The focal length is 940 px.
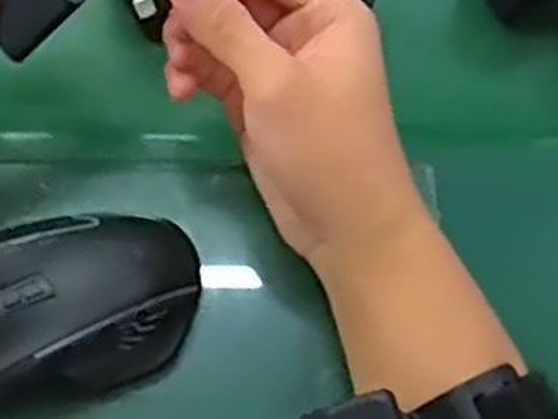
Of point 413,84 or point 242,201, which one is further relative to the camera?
point 413,84

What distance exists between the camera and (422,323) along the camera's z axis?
1.147ft

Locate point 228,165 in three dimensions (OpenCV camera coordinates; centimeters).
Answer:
(-2.4, -2.1, 44.3)

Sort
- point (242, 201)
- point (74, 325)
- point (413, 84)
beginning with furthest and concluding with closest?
point (413, 84) > point (242, 201) > point (74, 325)

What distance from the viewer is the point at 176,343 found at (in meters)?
0.40

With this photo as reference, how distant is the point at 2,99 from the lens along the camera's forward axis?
0.48m

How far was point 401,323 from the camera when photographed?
0.35m

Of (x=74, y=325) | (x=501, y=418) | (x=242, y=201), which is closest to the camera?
(x=501, y=418)

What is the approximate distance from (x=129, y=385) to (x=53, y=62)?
0.18 m

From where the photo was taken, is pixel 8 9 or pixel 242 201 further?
pixel 242 201

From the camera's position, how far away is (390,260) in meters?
0.36

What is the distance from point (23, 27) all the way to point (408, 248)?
0.17 meters

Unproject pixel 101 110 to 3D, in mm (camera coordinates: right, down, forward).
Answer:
(-92, -51, 482)

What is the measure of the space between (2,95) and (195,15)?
16.9 cm

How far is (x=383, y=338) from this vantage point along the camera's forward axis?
0.35 meters

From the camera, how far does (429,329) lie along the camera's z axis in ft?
1.14

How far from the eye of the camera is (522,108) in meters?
0.52

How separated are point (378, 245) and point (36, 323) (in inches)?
5.49

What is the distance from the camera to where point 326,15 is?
37.3 centimetres

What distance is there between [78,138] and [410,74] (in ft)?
0.61

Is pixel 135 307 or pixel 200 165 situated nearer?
pixel 135 307

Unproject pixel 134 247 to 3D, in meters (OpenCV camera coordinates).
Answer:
(-0.062, 0.016, 0.398)
